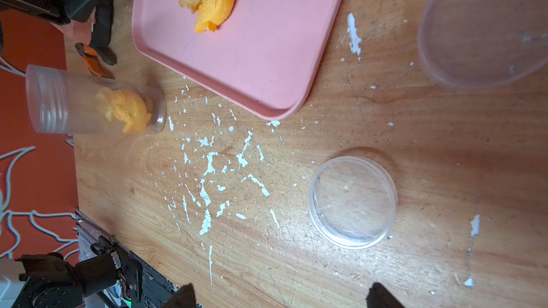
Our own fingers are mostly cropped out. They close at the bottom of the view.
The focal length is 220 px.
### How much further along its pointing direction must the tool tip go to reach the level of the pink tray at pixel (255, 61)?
16.8 centimetres

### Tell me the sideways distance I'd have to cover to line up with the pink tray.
left: 2.8 centimetres

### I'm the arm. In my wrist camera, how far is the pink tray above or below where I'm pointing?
up: 8.1 centimetres

